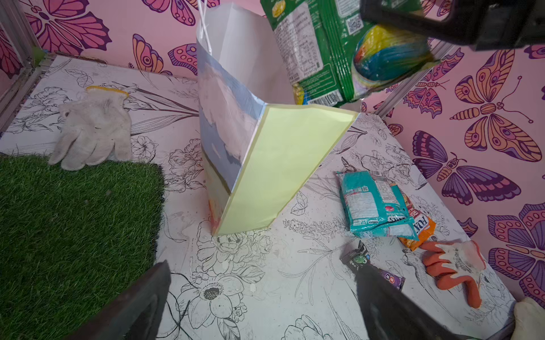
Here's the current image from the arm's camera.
- Viewed upside down, would the green packet seen at (324, 50) look lower in the photo than the grey-white glove?
(A) no
(B) yes
- B
- Would 'it's to the left of the grey-white glove' be a correct hint for locating the green packet seen at (324, 50) in this photo?
(A) yes
(B) no
- B
- Which word, left or right, makes 'the grey-white glove is not to the ___ of the gripper' true from the camera's view?
(A) left
(B) right
- B
- Would the grey-white glove need a longer hook than the green packet seen at (324, 50) to pull it in to the camera?
(A) no
(B) yes
- B
- A scanner reads this picture one horizontal line at a time, beginning with the top line. Which of the green packet seen at (324, 50) or the grey-white glove does it reach first?
(A) the green packet
(B) the grey-white glove
- A
